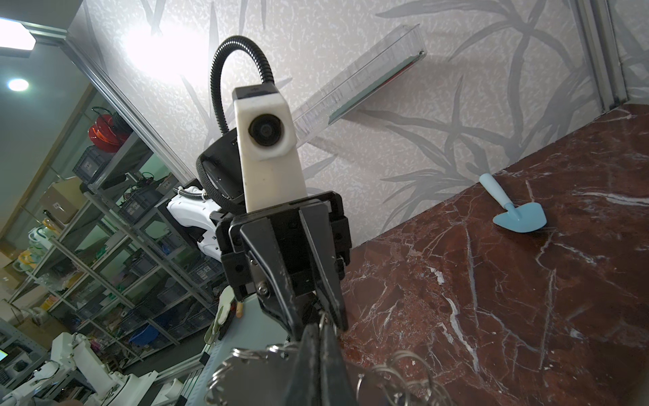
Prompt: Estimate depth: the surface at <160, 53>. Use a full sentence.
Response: Seen from the camera, the surface at <160, 53> lies at a depth of 624 mm.

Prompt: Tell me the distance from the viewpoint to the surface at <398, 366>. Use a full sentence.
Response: Looking through the camera, the surface at <398, 366> is about 361 mm away.

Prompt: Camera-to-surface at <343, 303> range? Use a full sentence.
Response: The scene depth at the surface at <343, 303> is 112 mm.

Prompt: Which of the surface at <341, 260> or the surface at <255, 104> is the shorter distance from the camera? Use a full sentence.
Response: Looking at the surface at <341, 260> and the surface at <255, 104>, the camera sits closer to the surface at <255, 104>.

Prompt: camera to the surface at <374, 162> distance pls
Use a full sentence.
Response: In this image, the depth of the surface at <374, 162> is roughly 671 mm.

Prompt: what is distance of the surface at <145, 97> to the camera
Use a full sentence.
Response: From where the picture was taken, the surface at <145, 97> is about 678 mm away.

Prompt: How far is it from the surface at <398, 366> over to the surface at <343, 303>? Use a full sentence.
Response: The distance separating the surface at <398, 366> and the surface at <343, 303> is roughly 336 mm.

